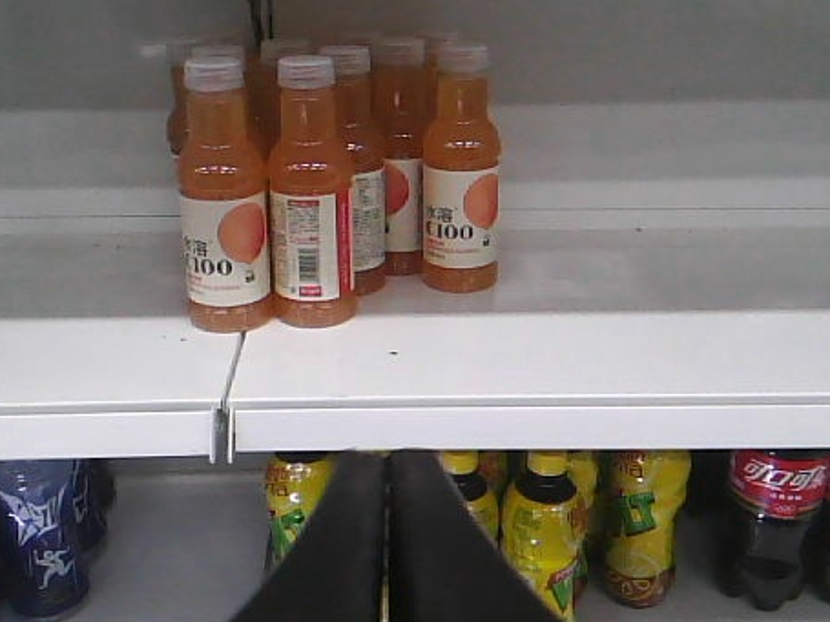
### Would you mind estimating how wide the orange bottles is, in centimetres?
The orange bottles: about 5.6 cm.

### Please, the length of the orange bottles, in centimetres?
Looks like 19.7 cm.

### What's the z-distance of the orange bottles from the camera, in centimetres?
The orange bottles sits about 64.3 cm away.

